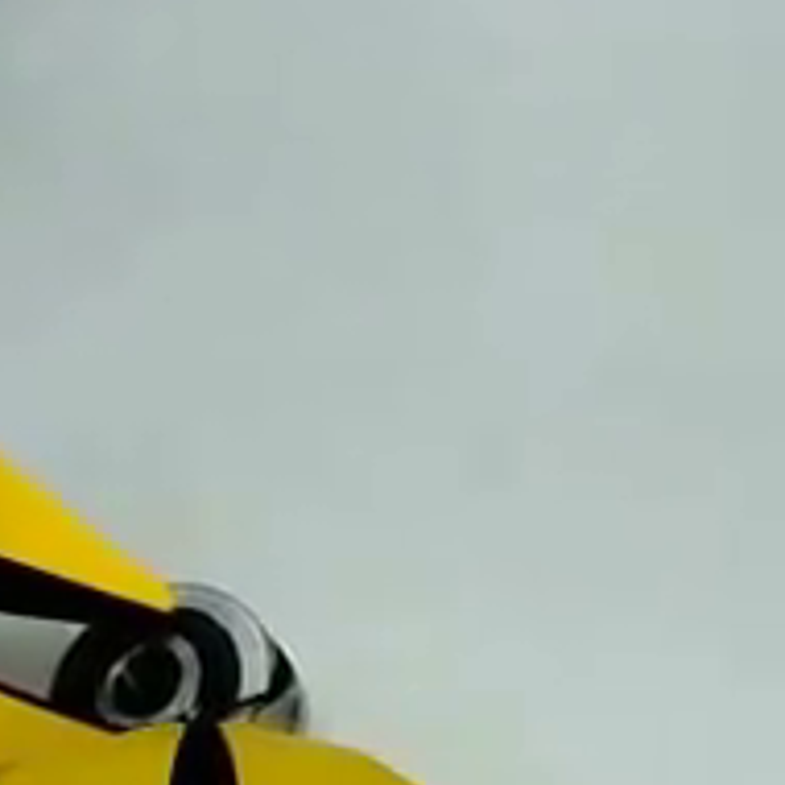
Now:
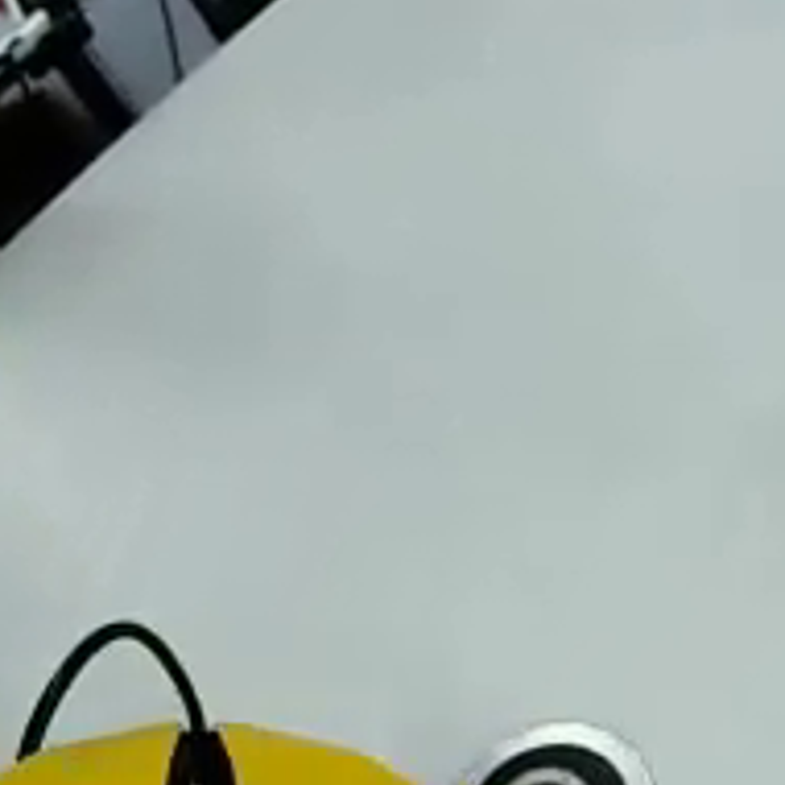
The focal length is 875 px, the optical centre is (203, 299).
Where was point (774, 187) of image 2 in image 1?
[526, 76]
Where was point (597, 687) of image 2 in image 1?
[254, 552]
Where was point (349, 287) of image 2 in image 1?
[90, 161]
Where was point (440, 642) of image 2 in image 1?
[106, 499]
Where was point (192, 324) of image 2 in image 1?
out of view
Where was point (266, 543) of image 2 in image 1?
out of view
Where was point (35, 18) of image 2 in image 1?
out of view
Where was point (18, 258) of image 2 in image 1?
out of view
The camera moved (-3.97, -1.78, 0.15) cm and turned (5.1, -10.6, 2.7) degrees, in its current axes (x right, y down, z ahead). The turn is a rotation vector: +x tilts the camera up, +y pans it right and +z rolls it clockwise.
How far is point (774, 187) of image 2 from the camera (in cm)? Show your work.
Match in image 1: (526, 76)
Lens distortion: too large to triangulate
Estimated depth ≈ 23.8 cm
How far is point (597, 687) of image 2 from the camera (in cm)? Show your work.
Match in image 1: (254, 552)
Lens distortion: too large to triangulate
Estimated depth ≈ 15.9 cm
